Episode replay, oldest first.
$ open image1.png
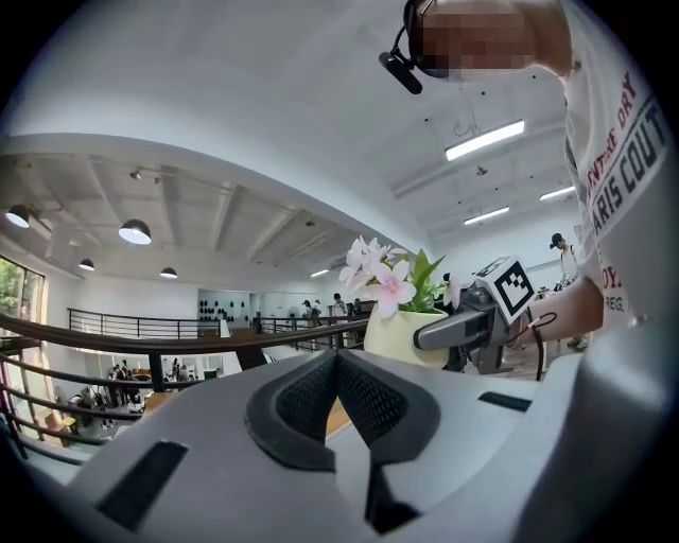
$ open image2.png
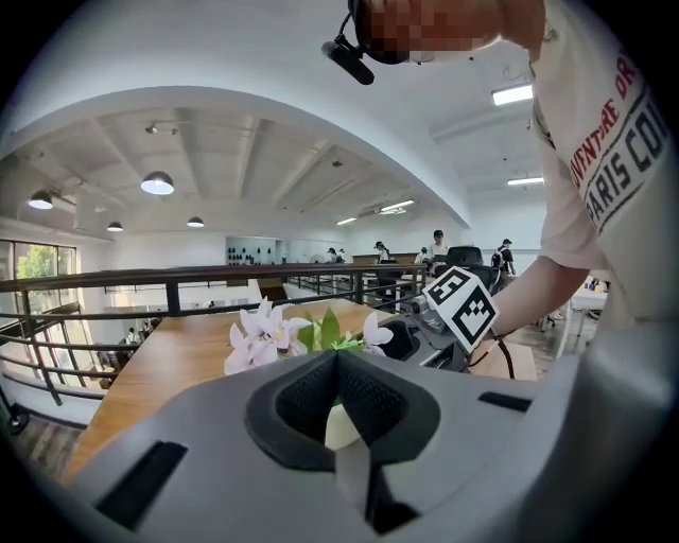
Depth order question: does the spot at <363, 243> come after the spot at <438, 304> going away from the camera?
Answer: Yes
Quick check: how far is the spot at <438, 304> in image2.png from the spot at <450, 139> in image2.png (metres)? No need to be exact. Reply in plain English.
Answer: The distance from the spot at <438, 304> in image2.png to the spot at <450, 139> in image2.png is 3.9 metres.
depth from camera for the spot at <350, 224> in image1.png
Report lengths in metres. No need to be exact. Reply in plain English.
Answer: The distance between the lens and the spot at <350, 224> in image1.png is 1.9 metres.
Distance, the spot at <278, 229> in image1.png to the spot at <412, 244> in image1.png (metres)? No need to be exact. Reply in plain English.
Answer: A straight line from the spot at <278, 229> in image1.png to the spot at <412, 244> in image1.png would be 3.5 metres long.
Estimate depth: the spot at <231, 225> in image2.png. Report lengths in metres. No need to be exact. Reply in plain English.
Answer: From the lens, the spot at <231, 225> in image2.png is about 5.1 metres away.
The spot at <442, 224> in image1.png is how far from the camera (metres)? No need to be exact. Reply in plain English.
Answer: The spot at <442, 224> in image1.png appears at a camera distance of 4.3 metres.
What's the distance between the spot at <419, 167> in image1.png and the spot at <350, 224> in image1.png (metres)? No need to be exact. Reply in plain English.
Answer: Going straight from the spot at <419, 167> in image1.png to the spot at <350, 224> in image1.png covers 2.2 metres.
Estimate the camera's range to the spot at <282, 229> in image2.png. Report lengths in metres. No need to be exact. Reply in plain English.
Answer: From the look of it, the spot at <282, 229> in image2.png is 6.1 metres from the camera.
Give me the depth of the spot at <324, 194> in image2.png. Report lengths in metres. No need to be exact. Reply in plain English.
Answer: From the look of it, the spot at <324, 194> in image2.png is 5.2 metres from the camera.
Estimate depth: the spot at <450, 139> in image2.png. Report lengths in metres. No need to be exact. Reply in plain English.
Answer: The depth at the spot at <450, 139> in image2.png is 2.2 metres.
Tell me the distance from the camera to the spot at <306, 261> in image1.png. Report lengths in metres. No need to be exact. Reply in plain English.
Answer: In camera coordinates, the spot at <306, 261> in image1.png has a depth of 6.6 metres.
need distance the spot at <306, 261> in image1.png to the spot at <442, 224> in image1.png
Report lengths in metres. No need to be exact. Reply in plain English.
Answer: The estimated distance from the spot at <442, 224> in image1.png to the spot at <306, 261> in image1.png is 5.2 metres.
